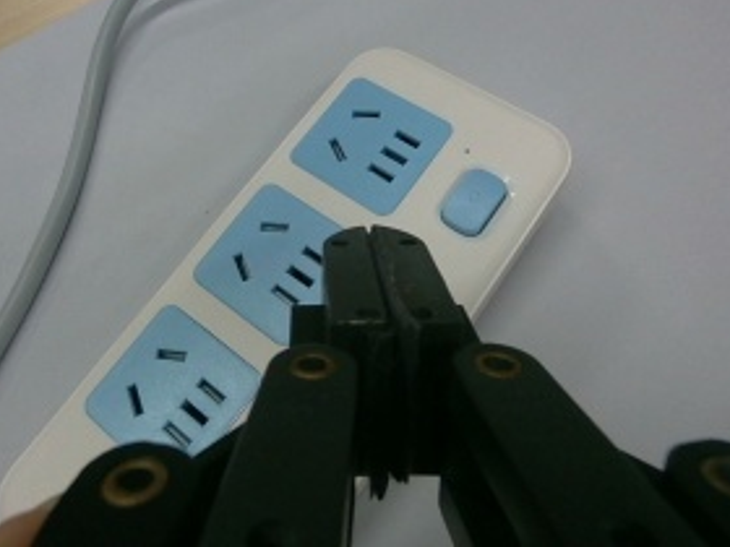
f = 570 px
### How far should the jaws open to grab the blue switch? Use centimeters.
Close to 1.2cm.

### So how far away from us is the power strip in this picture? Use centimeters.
Roughly 15.5cm.

